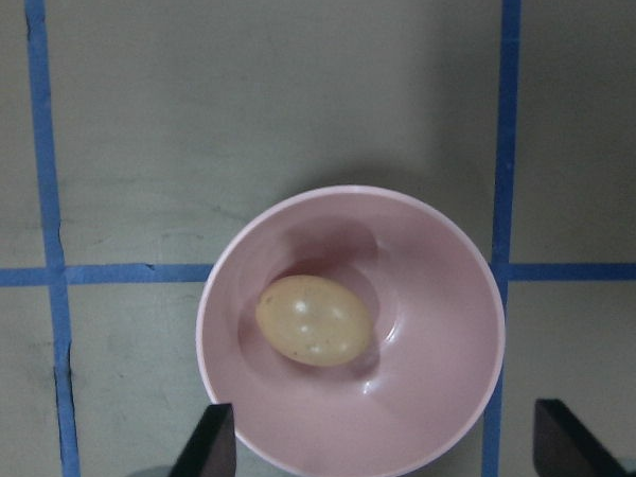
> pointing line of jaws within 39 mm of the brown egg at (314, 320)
yes
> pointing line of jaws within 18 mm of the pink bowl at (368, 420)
no
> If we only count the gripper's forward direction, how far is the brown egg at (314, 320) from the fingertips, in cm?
approximately 7.6 cm
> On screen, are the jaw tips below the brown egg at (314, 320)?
yes
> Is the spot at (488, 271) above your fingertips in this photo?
yes
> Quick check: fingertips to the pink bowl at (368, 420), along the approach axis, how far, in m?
approximately 0.086 m
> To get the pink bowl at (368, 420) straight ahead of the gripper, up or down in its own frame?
down
